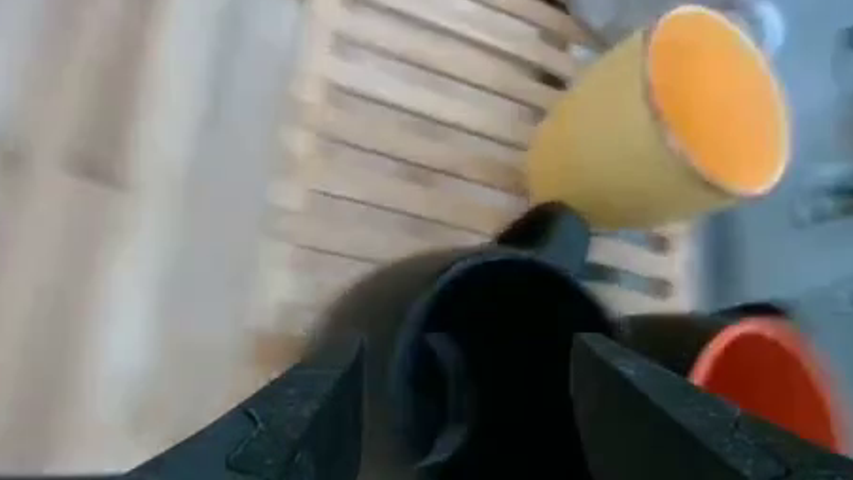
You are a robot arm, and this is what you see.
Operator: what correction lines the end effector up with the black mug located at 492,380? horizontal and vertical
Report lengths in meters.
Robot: 0.020 meters to the right and 0.072 meters down
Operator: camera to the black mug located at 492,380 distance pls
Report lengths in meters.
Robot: 0.233 meters
